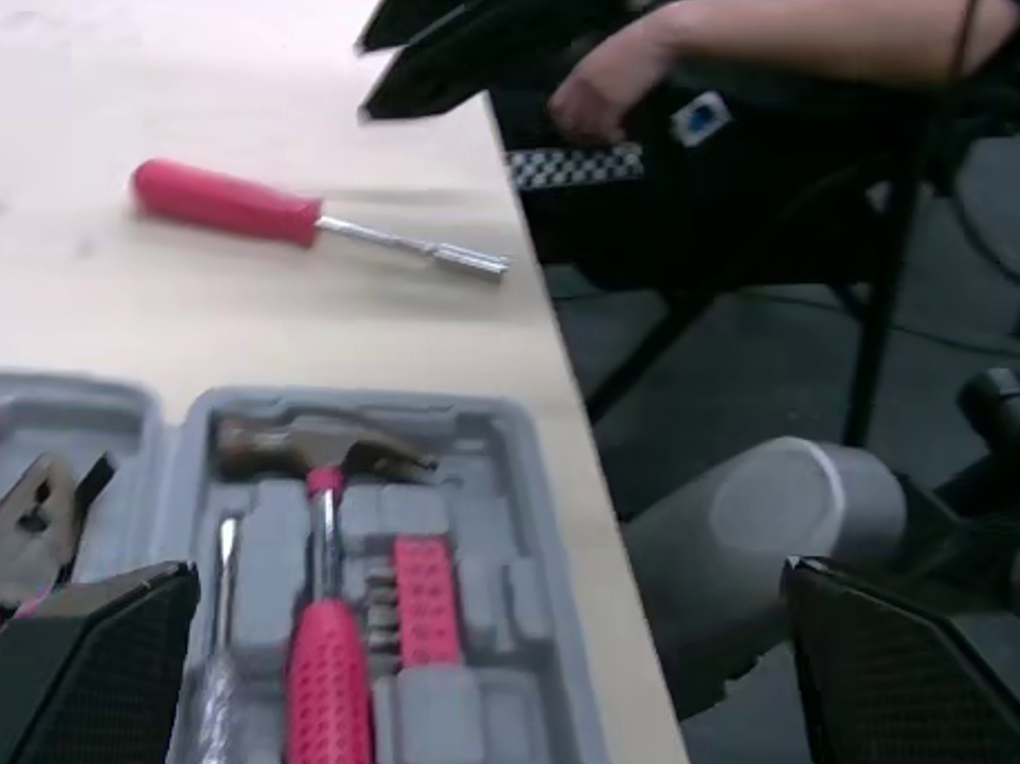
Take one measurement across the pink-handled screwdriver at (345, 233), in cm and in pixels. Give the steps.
Physical size ≈ 16.5 cm
Opposite edges: (132, 180), (502, 272)
Size in the image = sqrt((502 - 132)^2 + (272 - 180)^2) = 381 px
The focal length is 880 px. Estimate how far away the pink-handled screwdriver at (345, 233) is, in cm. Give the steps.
Distance = focal length * physical size / size in the image = 880 * 16.5 / 381 = 38.1 cm
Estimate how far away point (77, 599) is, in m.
0.079
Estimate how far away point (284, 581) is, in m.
0.247
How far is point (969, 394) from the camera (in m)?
0.615
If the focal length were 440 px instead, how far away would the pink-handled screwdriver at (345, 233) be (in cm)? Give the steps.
Distance = focal length * physical size / size in the image = 440 * 16.5 / 381 = 19.1 cm
